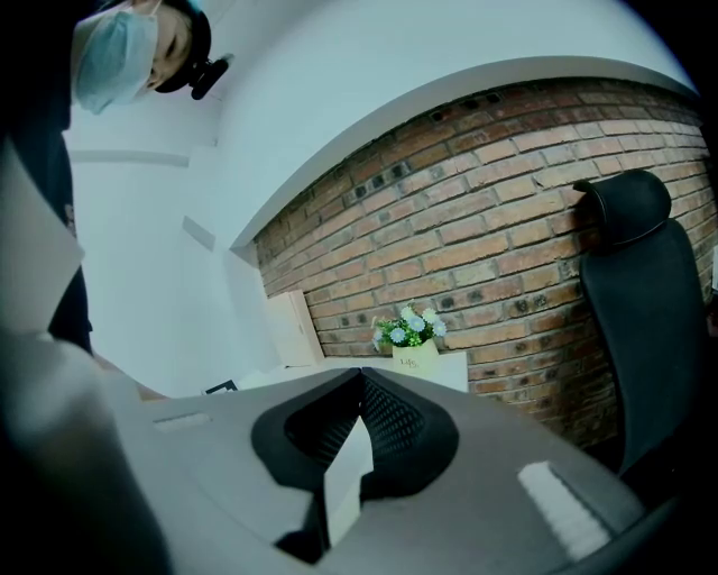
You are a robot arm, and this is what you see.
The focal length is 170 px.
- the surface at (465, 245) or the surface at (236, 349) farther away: the surface at (236, 349)
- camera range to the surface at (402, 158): 0.428 metres
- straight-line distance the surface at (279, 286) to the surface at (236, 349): 0.395 metres
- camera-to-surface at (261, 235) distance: 0.829 metres
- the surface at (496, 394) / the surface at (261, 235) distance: 1.218 metres
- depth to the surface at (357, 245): 0.554 metres
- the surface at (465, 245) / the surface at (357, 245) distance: 0.325 metres
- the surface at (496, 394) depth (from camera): 0.386 metres
